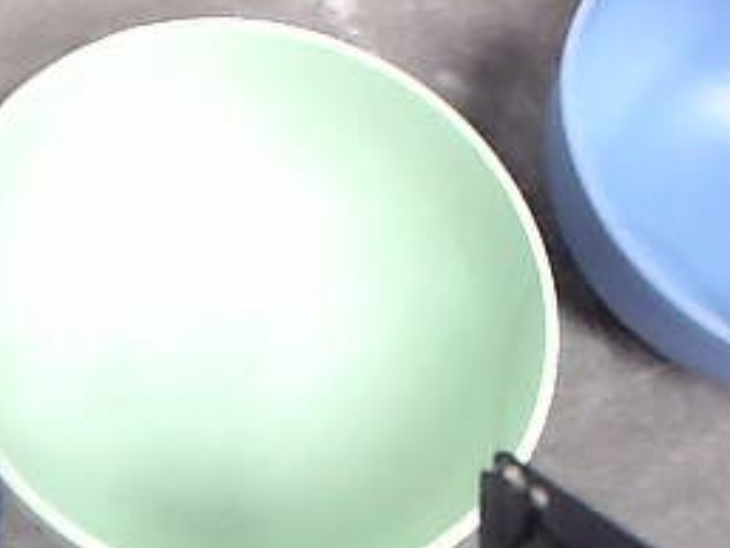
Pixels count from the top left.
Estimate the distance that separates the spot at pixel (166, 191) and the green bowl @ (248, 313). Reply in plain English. I get 0.043 m.
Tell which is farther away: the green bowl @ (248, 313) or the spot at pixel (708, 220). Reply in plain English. The spot at pixel (708, 220), by depth.
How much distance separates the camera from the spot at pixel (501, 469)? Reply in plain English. About 0.132 m.
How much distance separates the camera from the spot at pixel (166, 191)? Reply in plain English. Somewhere near 0.367 m.
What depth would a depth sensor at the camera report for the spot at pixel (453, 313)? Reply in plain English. The camera is 0.345 m from the spot at pixel (453, 313).
